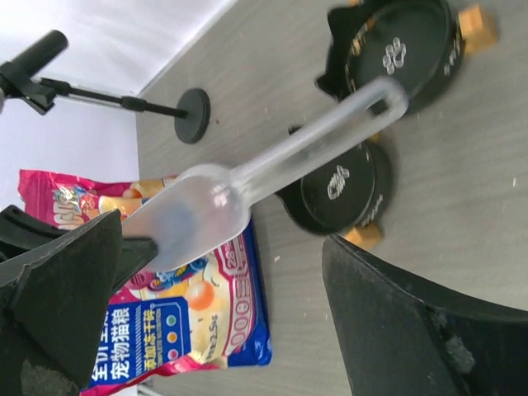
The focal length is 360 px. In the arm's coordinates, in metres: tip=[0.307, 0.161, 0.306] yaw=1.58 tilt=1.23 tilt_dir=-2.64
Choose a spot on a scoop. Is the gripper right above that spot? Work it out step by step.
Scoop: pixel (196, 214)
Spot straight below the gripper: (480, 236)
Offset right in the image ≈ -0.095 m
Offset up in the image ≈ 0.016 m
Image right, in the arm's axes = (cos(yaw), sin(yaw)) = (cos(1.58), sin(1.58)) = (-0.009, 1.000)
Image up, in the arm's axes = (-sin(yaw), cos(yaw)) = (-1.000, -0.009)
Move = offset right · image right + offset up · image up = -0.095 · (-0.009, 1.000) + 0.016 · (-1.000, -0.009) = (-0.015, -0.095) m
New position = tip + move = (0.307, 0.161) + (-0.015, -0.095) = (0.292, 0.066) m
Distance to move = √((-0.015)² + (-0.095)²) = 0.096 m
Lined up (within 0.02 m)? 0.096 ≥ 0.02, so no
